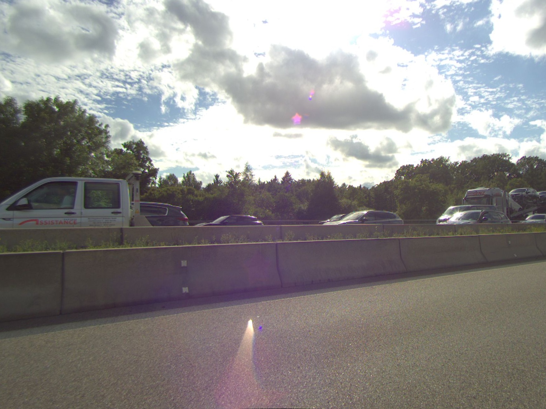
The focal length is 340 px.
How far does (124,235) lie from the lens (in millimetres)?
6419

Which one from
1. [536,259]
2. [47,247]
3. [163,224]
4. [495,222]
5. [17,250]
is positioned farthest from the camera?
[495,222]

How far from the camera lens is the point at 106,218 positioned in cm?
744

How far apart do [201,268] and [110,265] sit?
1405 millimetres

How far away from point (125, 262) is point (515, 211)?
35.4 metres

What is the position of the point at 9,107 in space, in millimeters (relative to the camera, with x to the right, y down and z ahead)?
(-24711, -8761, 32357)

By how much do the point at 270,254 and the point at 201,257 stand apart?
4.48ft

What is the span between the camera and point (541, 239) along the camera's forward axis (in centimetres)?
1202

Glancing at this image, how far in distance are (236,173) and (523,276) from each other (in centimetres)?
3114

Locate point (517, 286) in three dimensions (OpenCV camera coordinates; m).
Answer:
(4.83, 1.56, 6.48)

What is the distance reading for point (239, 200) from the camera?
3562cm

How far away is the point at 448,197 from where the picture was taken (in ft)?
176

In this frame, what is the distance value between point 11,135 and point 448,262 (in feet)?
103

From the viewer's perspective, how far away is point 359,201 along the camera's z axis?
54.3 meters

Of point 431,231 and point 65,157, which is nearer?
point 431,231

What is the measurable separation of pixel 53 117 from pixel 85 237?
1210 inches

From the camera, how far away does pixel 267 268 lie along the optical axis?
21.1 ft

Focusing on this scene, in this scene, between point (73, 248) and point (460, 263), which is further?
point (460, 263)

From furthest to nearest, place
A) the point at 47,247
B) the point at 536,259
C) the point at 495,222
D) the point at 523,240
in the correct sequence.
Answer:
the point at 495,222, the point at 523,240, the point at 536,259, the point at 47,247

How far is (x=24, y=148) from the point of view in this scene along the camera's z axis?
27325mm

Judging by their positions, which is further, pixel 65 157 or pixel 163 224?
pixel 65 157

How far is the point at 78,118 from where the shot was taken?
30957 mm

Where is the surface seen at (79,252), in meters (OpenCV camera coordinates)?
(-2.83, 0.68, 5.00)
